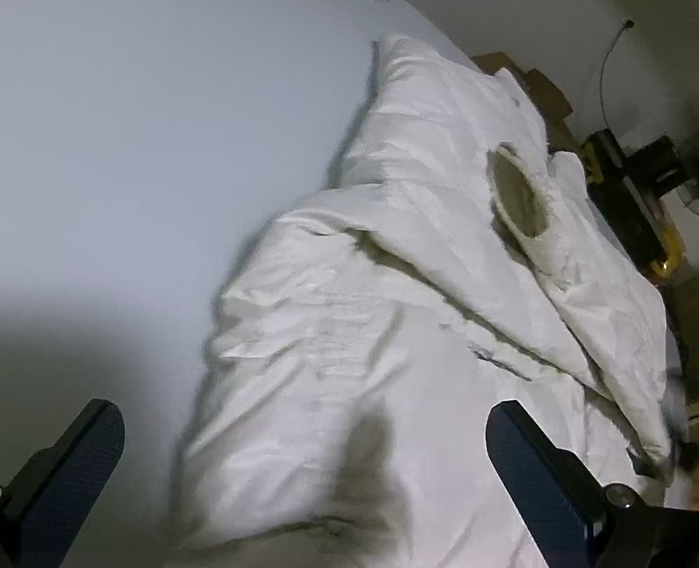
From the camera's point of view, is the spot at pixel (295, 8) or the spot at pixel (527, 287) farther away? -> the spot at pixel (295, 8)
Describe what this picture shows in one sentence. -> A white, wrinkled padded garment lies on a pale flat surface between two dark gripper fingers, with some dark and yellow equipment in the background.
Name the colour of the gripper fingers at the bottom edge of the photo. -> Dark blue and black
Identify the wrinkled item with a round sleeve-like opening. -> It is a padded garment, apparently a jacket, with the opening of a sleeve showing.
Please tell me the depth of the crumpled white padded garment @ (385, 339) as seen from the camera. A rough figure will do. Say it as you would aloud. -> nineteen centimetres
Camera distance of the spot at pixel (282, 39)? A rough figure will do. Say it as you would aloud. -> thirty-two centimetres
